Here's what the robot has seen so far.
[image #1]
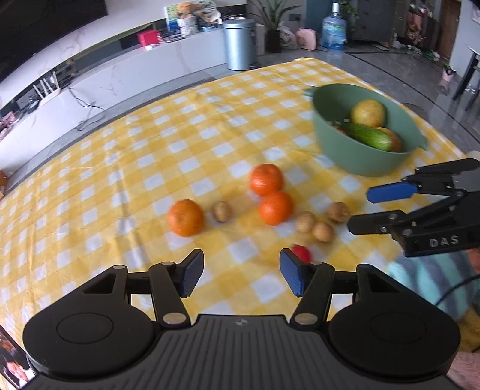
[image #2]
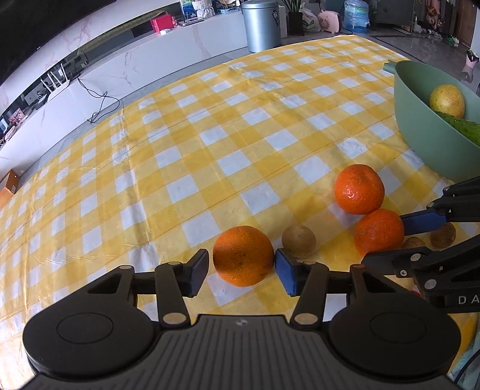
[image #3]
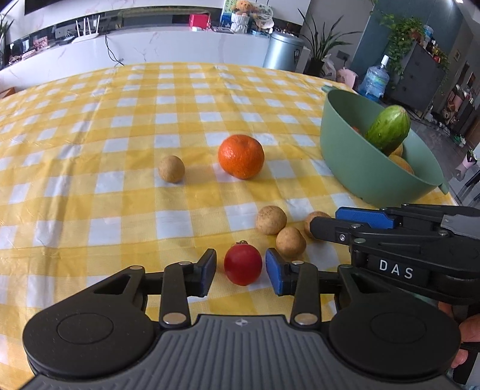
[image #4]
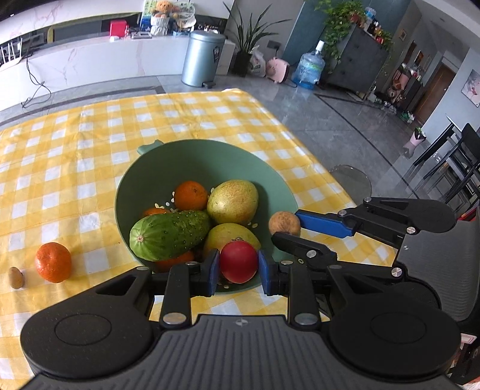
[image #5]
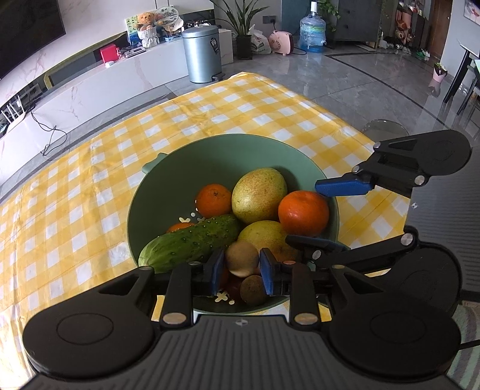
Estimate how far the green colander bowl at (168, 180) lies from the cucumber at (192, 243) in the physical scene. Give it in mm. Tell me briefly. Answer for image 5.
Straight line: 117mm.
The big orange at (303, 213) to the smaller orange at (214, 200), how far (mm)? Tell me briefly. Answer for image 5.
Roughly 112mm.
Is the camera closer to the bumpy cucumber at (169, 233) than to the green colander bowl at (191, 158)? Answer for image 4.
Yes.
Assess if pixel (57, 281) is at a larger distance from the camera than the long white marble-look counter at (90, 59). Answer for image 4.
No.
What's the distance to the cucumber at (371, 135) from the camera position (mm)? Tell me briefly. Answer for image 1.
Close to 251mm.
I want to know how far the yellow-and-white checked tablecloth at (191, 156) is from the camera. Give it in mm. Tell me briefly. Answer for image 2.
It's about 257mm away.
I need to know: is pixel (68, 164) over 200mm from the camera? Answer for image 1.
Yes.
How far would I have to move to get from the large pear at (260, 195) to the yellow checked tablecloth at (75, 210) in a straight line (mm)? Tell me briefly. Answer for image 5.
Just about 307mm.
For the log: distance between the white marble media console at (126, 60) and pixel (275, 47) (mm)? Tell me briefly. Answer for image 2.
Looks like 1034mm.
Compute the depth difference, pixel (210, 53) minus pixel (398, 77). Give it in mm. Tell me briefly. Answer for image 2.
by 1197mm
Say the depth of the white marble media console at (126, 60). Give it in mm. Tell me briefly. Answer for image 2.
Its depth is about 1109mm.
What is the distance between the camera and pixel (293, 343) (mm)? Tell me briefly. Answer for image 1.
Its depth is about 47mm.
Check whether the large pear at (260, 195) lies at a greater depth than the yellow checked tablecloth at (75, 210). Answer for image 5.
No.
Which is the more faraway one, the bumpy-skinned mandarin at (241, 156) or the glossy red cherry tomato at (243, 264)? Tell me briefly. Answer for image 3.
The bumpy-skinned mandarin, by depth.
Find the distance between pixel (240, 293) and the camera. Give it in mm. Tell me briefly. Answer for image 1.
Maybe 233mm.
